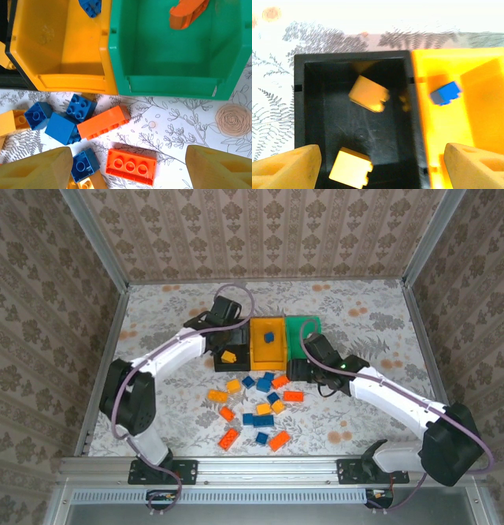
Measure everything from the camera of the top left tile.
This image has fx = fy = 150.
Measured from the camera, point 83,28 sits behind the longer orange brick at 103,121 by 5.4 cm.
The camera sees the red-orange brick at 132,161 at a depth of 19.4 cm.
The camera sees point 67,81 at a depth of 19.6 cm.
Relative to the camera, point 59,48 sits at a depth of 24.0 cm.
